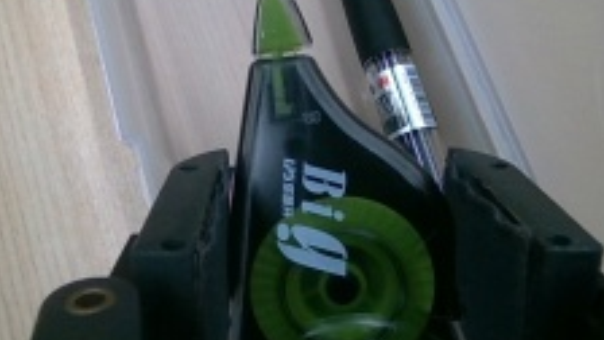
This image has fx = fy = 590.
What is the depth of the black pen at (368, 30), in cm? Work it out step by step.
Actual span ~ 1.1 cm
Edge pixels: (351, 36), (397, 21)
Span in pixels = sqrt((397 - 351)**2 + (36 - 21)**2) = 48 px
Depth = focal length * actual span / span in pixels = 590 * 1.1 / 48 = 13.5 cm
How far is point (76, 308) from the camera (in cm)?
6.5
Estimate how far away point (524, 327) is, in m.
0.071
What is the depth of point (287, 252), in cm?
8.6
